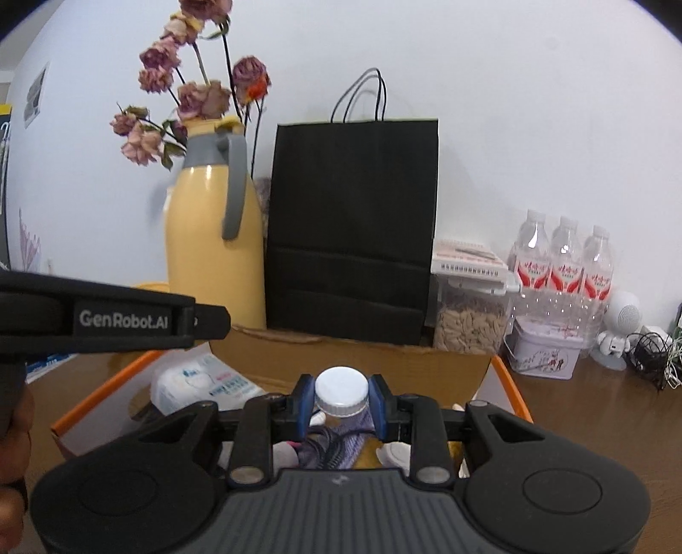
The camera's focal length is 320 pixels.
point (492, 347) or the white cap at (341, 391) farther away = point (492, 347)
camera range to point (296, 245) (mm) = 478
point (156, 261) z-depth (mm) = 741
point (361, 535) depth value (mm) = 40
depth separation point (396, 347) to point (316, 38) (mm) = 134
